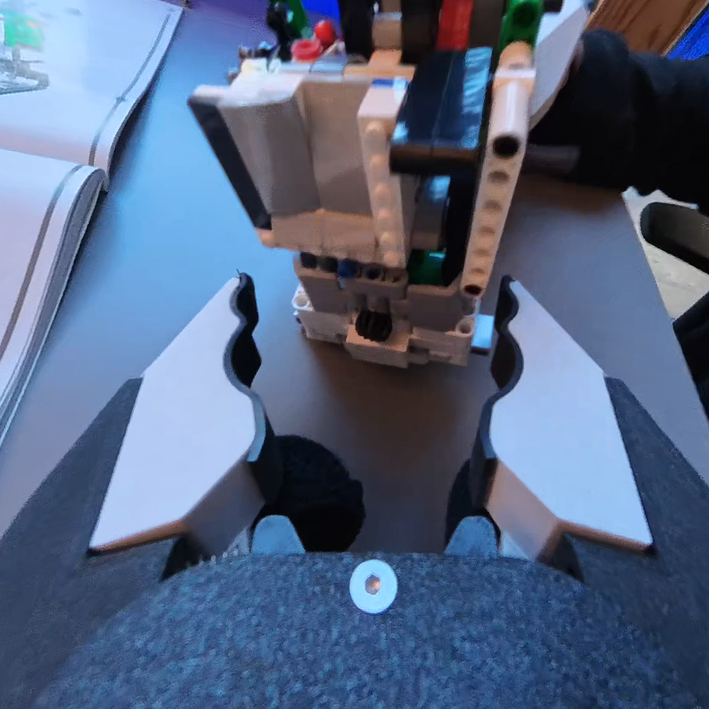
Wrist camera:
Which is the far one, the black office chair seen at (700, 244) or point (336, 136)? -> The black office chair seen at (700, 244), it's more distant.
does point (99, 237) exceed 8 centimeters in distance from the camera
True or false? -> true
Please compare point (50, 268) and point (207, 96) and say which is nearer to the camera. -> That's point (207, 96).
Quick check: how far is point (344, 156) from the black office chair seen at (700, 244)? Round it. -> Straight line: 48 centimeters.
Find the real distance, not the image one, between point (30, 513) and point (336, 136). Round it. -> Best guess: 9 centimeters.
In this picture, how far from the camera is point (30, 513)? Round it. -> About 7 centimeters from the camera.
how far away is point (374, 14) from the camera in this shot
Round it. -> I'd estimate 8 centimeters.
